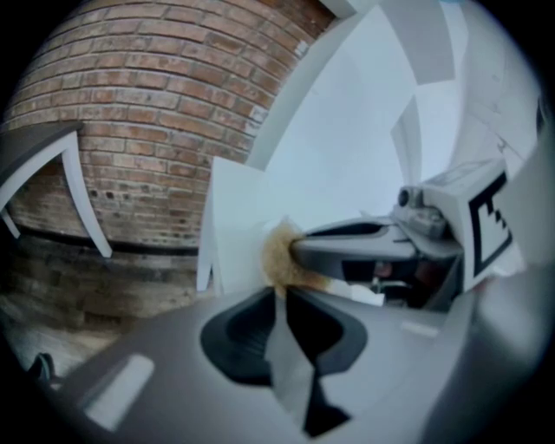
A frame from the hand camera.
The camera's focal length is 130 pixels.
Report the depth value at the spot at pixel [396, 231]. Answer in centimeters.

Roughly 8.7 cm.

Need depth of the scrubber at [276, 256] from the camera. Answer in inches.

Roughly 5.0 in.

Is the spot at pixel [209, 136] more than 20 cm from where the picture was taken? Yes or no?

Yes.

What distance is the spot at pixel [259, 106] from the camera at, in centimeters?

Roughly 36.5 cm.

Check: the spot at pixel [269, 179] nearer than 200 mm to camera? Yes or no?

No.

